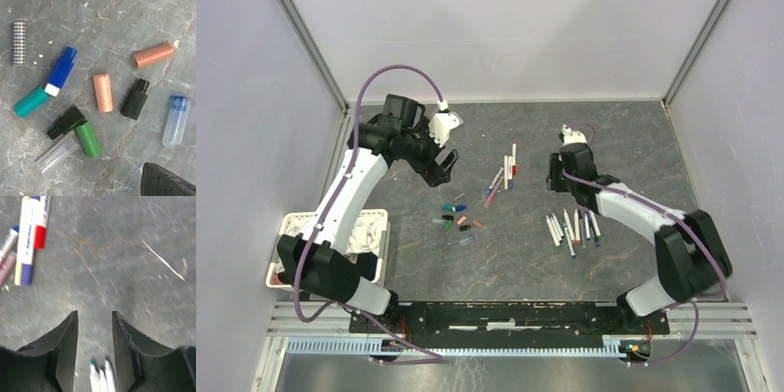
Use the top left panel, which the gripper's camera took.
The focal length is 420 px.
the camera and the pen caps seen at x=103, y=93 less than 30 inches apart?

yes

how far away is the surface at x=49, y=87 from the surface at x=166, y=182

around 8.9 inches

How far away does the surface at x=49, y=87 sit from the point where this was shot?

around 13.4 inches

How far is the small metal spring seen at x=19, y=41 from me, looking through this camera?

around 13.2 inches

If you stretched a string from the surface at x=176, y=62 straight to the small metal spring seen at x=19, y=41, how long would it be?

around 5.1 inches

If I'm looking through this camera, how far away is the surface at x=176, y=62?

around 14.3 inches

